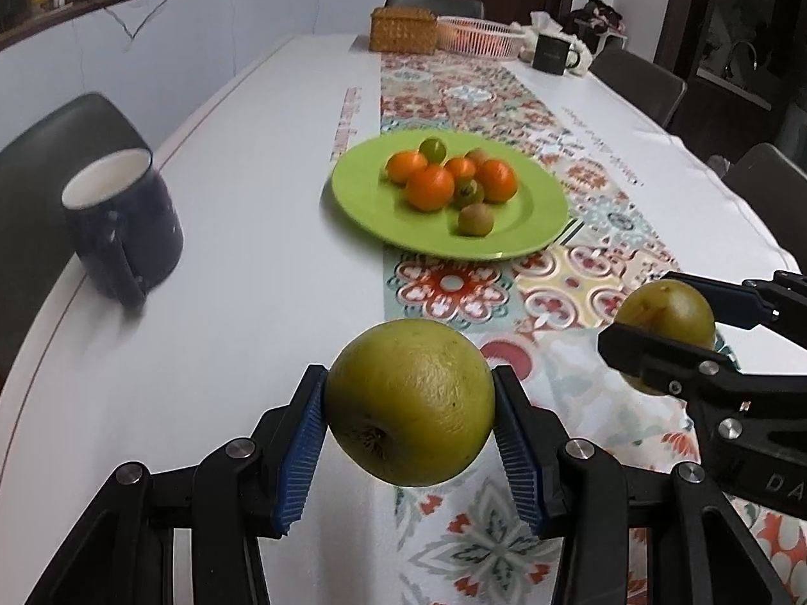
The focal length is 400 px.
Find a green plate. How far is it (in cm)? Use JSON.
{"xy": [532, 218], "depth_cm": 32.9}
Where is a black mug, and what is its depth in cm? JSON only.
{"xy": [123, 222], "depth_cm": 20.7}
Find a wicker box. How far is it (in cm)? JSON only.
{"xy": [397, 27], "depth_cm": 78.0}
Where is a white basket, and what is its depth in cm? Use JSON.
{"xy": [486, 39], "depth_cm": 82.1}
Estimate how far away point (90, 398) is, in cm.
18.2
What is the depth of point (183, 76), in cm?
116.5
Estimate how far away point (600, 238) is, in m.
0.342
